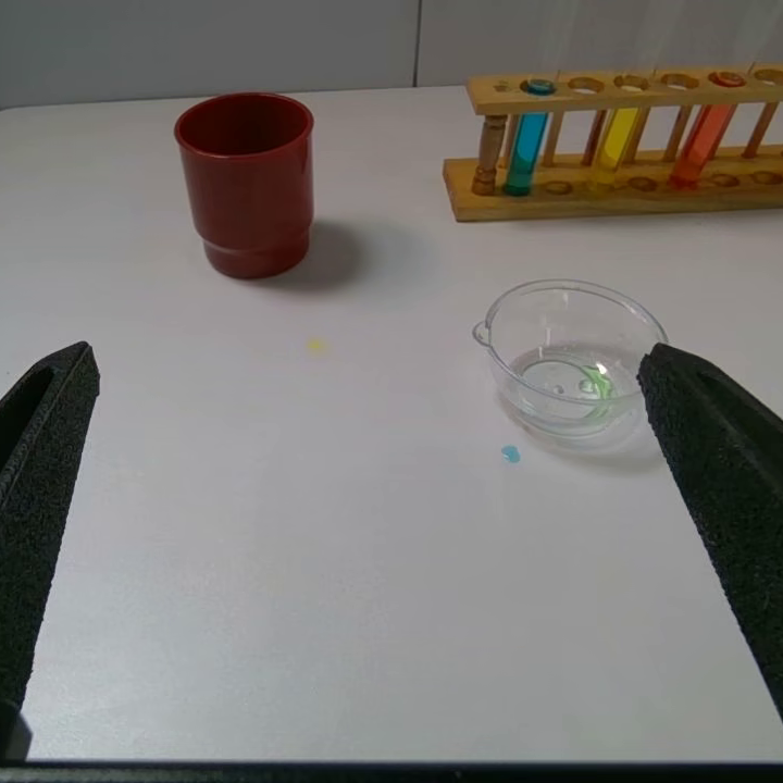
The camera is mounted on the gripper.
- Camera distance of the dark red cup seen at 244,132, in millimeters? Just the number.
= 451
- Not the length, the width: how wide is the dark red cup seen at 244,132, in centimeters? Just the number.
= 7
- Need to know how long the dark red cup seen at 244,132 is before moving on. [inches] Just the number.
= 5
